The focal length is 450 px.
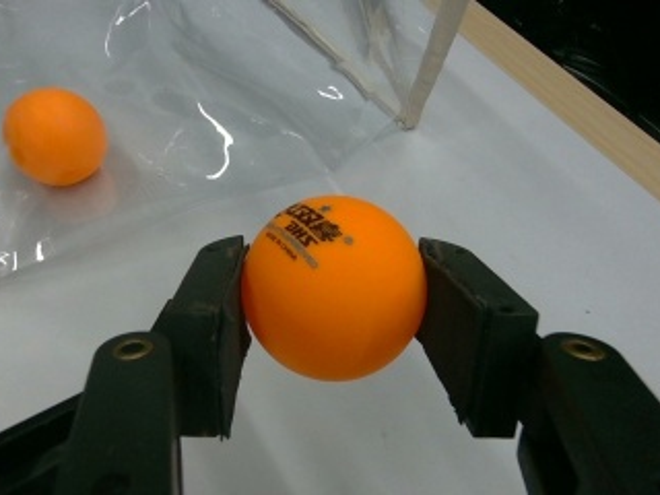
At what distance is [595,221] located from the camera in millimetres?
264

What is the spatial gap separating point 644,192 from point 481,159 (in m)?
0.107

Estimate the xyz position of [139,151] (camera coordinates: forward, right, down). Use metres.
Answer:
(0.214, -0.094, -0.047)

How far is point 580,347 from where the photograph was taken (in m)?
0.069

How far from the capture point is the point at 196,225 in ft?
0.657

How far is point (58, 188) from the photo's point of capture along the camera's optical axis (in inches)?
7.55

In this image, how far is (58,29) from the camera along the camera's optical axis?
245 millimetres

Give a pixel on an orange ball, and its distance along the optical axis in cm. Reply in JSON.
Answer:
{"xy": [333, 285], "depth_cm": 7.0}

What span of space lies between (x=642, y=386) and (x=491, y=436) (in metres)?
0.024

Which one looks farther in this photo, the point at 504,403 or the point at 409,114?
the point at 409,114

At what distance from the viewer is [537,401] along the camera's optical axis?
0.068 metres

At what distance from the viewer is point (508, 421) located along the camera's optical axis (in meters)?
0.074

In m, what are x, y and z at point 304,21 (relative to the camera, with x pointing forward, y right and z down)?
(0.300, -0.018, -0.152)

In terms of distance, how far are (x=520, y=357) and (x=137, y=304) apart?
148 mm

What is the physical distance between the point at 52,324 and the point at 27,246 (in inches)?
1.48

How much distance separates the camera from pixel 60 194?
0.625ft

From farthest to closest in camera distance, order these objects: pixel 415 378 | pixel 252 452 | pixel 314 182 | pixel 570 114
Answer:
1. pixel 570 114
2. pixel 314 182
3. pixel 415 378
4. pixel 252 452

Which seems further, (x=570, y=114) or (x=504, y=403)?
(x=570, y=114)
